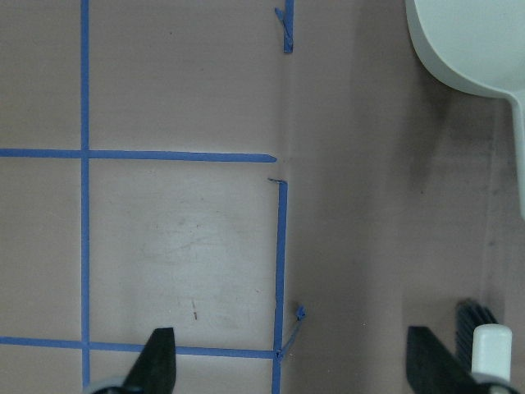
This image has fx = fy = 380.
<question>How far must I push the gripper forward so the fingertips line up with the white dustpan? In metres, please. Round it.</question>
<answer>0.29</answer>
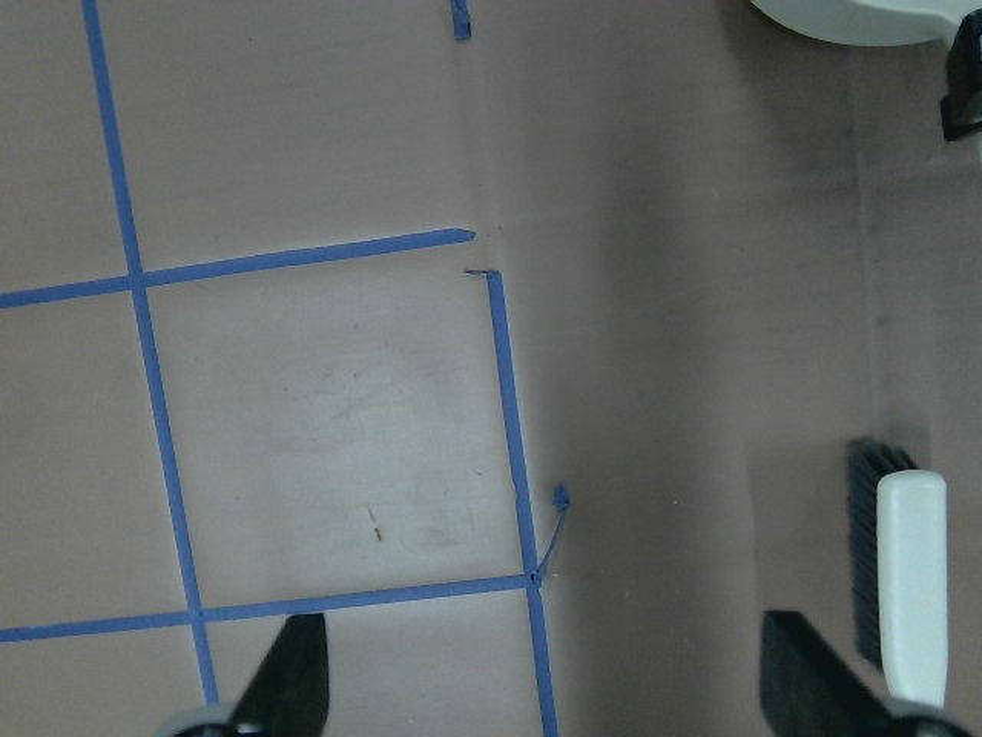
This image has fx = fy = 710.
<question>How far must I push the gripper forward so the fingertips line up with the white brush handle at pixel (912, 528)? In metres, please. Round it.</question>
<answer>0.25</answer>
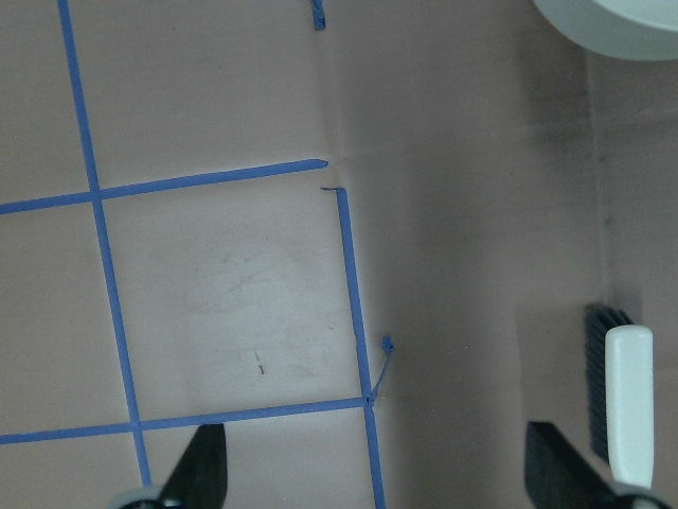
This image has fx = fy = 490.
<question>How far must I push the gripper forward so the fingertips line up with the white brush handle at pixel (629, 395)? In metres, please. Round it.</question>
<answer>0.26</answer>
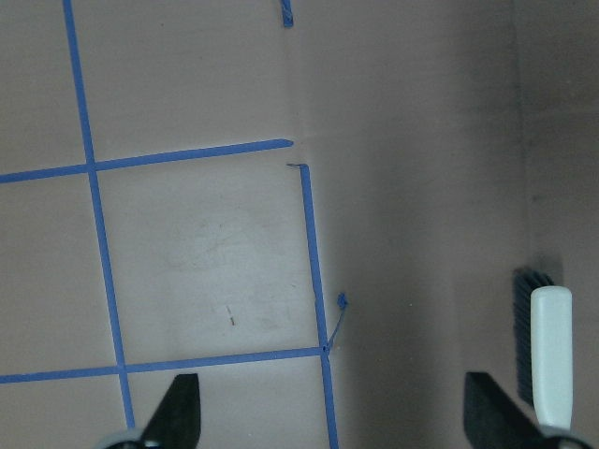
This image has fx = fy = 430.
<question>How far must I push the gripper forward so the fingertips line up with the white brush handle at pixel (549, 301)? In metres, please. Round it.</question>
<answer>0.26</answer>
